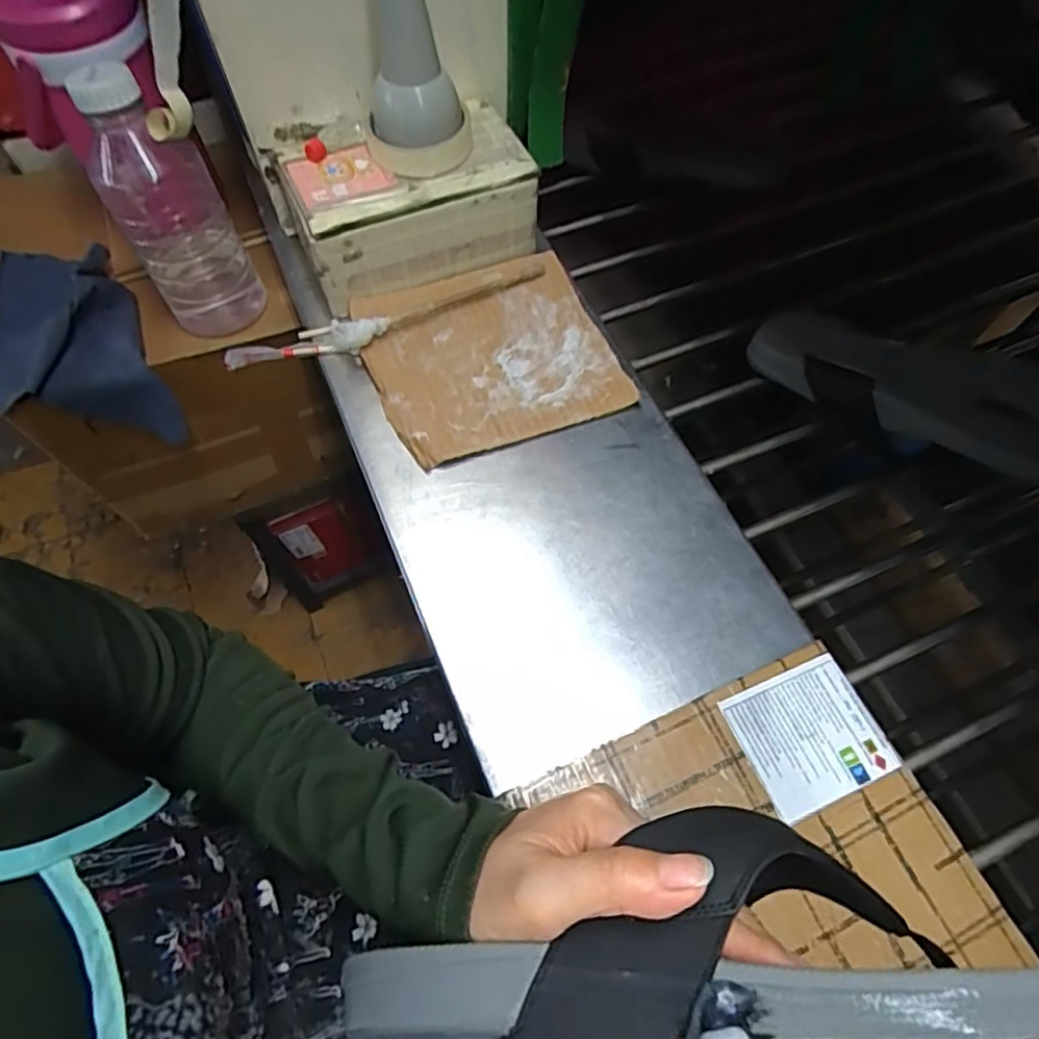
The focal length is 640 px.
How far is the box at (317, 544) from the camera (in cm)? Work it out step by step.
Edge pixels: (300, 509), (331, 587)
Real span parallel to the image plane ≈ 14.2 cm
Span in pixels = sqrt((331 - 300)^2 + (587 - 509)^2) = 84 px
Distance from the camera = focal length * real span / span in pixels = 640 * 14.2 / 84 = 108.2 cm
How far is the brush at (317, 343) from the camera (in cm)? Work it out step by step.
Edge pixels: (225, 353), (386, 332)
Real span parallel to the image plane ≈ 13.2 cm
Span in pixels = sqrt((386 - 225)^2 + (353 - 332)^2) = 162 px
Distance from the camera = focal length * real span / span in pixels = 640 * 13.2 / 162 = 52.1 cm
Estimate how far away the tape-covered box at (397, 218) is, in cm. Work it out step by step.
Edge pixels: (302, 244), (538, 168)
Real span parallel to the image plane ≈ 20.9 cm
Span in pixels = sqrt((538 - 302)^2 + (244 - 168)^2) = 248 px
Distance from the camera = focal length * real span / span in pixels = 640 * 20.9 / 248 = 53.9 cm
